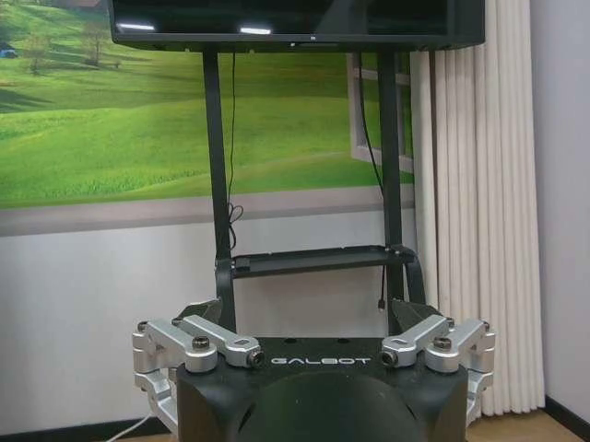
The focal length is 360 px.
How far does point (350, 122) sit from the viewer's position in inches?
46.02

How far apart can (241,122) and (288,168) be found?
20.6 centimetres

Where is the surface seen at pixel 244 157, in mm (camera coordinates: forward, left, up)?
(1140, 146, 210)

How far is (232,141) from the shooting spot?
1131 millimetres

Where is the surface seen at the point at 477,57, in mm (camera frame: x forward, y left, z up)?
(1063, -559, 499)

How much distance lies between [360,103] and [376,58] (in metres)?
0.14

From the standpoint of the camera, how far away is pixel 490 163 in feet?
3.56

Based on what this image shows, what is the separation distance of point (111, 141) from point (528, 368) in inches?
58.67

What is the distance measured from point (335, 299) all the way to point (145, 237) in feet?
2.12

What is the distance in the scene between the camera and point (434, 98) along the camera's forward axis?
1.08 metres

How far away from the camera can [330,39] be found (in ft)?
2.96

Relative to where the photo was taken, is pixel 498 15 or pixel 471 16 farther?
pixel 498 15

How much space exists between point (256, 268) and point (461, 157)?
70.0 centimetres

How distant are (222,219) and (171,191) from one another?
0.758ft

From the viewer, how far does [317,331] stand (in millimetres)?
1213

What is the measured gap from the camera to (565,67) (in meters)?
1.01

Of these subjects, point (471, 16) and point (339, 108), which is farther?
point (339, 108)

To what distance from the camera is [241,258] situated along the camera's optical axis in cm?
106.0

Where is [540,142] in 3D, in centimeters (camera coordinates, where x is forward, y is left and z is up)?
(110.9, -77.8, 25.6)

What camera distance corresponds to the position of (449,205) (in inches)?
42.58

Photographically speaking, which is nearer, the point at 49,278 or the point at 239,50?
the point at 239,50
